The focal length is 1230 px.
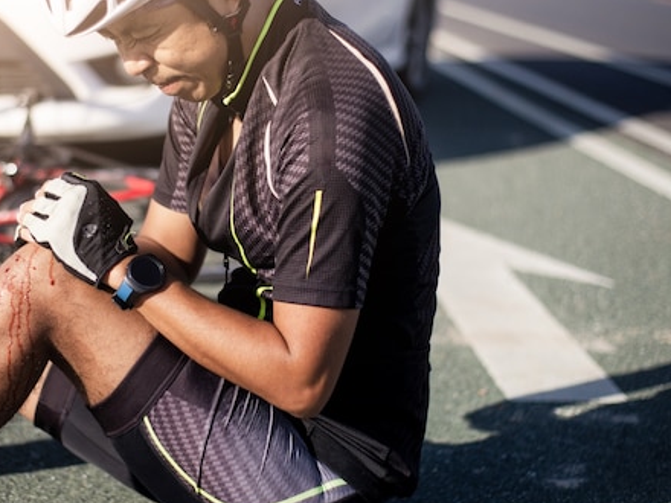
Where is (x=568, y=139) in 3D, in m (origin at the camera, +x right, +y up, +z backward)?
(1.46, 0.70, -7.76)

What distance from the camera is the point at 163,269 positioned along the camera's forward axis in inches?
97.4

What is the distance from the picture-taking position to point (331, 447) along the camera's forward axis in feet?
8.64

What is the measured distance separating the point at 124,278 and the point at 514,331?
7.42 ft

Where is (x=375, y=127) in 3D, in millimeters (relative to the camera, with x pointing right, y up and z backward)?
(78, 239, -2366)

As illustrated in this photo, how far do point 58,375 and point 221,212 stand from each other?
0.57 metres

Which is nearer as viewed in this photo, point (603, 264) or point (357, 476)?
point (357, 476)

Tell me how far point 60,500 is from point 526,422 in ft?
4.56

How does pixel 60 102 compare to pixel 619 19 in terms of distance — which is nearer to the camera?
pixel 60 102

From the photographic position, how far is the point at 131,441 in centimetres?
258

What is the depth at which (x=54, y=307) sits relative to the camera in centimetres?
247

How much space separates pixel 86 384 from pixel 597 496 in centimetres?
142

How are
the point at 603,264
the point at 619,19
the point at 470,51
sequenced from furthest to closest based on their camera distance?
the point at 619,19
the point at 470,51
the point at 603,264

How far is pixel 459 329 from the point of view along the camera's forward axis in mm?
4432

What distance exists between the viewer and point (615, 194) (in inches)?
251

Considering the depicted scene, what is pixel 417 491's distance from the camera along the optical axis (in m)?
3.26

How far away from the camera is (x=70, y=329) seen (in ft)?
8.18

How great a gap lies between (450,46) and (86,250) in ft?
36.5

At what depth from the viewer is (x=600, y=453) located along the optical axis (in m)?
3.47

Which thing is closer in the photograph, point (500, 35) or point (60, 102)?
point (60, 102)

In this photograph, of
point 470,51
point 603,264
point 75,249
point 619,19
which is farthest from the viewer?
point 619,19

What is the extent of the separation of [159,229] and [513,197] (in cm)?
359

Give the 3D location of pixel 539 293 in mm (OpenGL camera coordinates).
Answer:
(797, -164, -4845)
